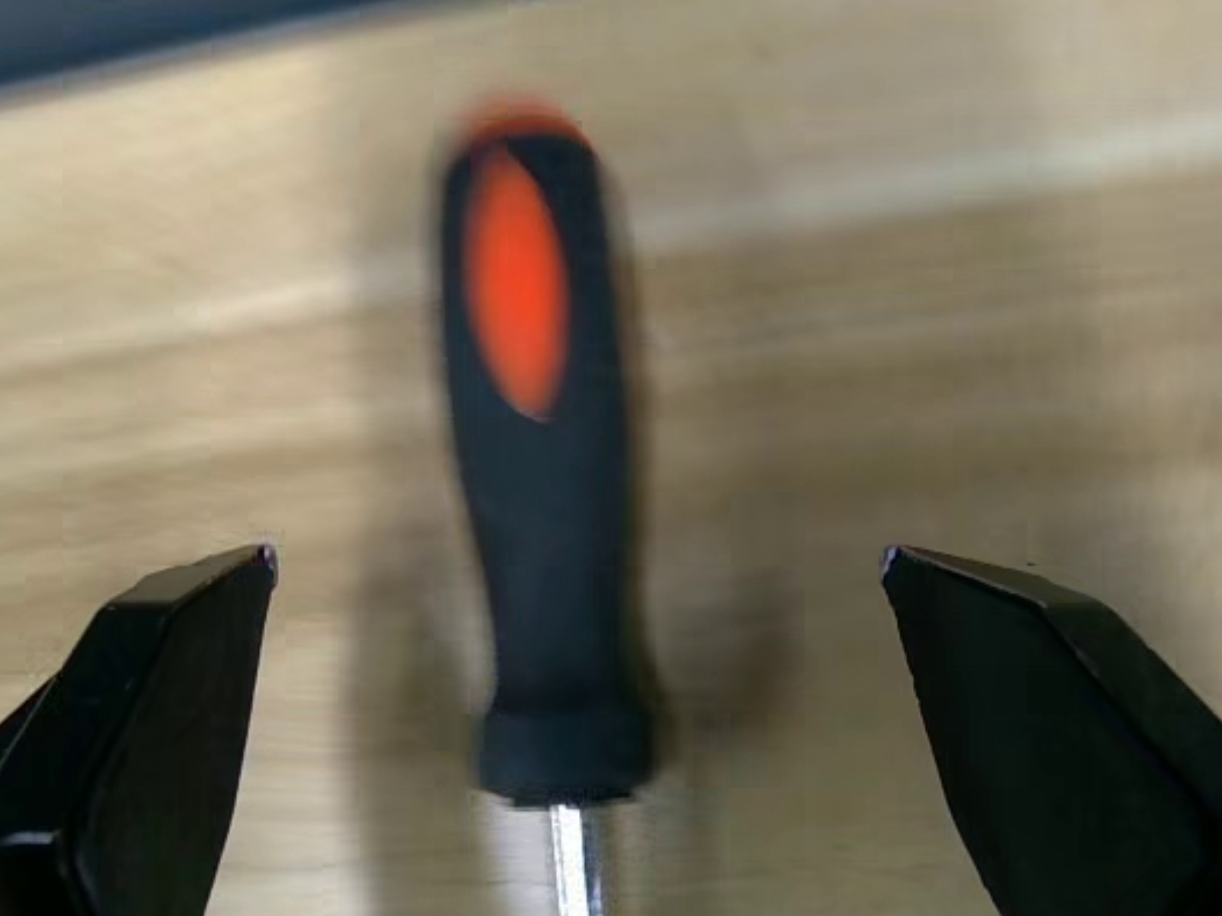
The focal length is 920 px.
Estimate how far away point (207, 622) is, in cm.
8.6
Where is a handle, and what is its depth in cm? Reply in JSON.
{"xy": [546, 462], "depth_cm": 12.1}
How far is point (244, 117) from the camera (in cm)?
15.6
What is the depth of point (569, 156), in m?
0.13
